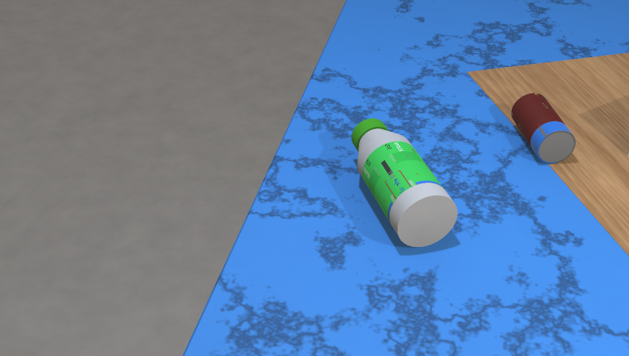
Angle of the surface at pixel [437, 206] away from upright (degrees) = 0
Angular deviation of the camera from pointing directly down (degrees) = 54
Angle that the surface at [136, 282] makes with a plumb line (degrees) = 90
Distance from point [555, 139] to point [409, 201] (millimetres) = 169
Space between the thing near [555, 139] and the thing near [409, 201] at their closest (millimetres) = 106
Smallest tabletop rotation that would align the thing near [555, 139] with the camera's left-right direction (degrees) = 81
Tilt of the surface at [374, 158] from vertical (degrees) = 42
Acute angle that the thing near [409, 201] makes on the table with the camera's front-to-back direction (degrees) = 18
